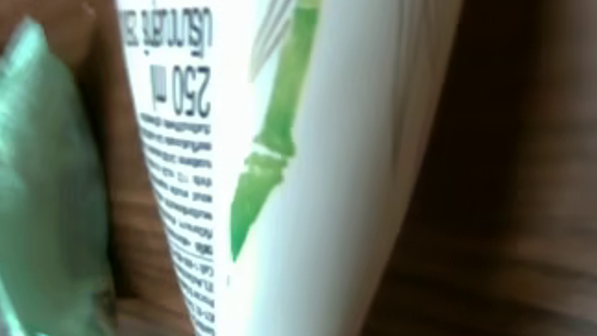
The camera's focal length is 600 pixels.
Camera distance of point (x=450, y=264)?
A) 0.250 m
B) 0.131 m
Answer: B
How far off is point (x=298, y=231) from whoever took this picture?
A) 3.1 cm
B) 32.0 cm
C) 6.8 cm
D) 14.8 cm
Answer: C
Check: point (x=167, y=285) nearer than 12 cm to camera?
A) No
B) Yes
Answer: A
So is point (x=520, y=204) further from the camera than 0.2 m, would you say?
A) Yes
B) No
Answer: B
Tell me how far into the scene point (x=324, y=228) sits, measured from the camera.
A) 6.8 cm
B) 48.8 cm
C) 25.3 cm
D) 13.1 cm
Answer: A
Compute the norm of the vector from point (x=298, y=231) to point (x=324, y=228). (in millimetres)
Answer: 3 mm.
